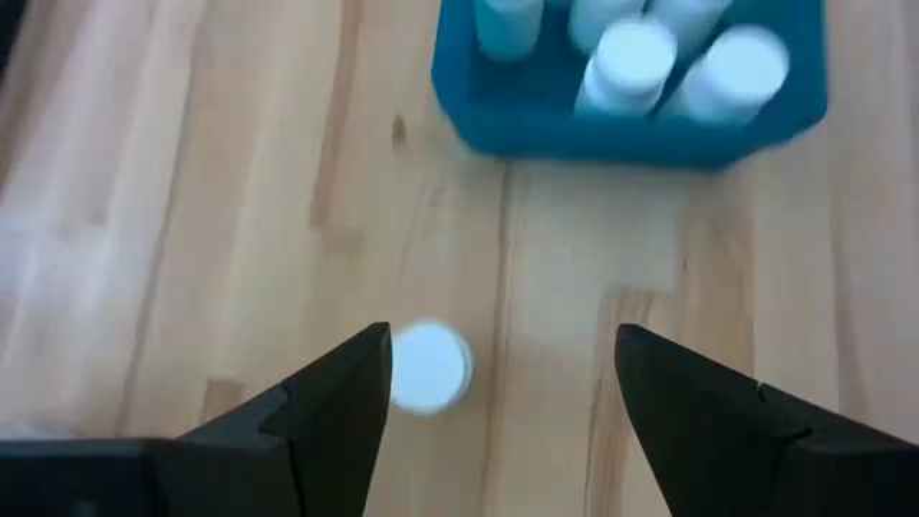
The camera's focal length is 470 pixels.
If a pointer landed on the bottle at (629, 65) when it was meant for the cap at (432, 354), which direction would correct it, right or left? Format: JSON
Answer:
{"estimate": "left"}
Do you agree or disagree: the gripper isn't to the left of the bottle at (629, 65) in the wrist camera image. Format: JSON
Answer:
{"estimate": "disagree"}
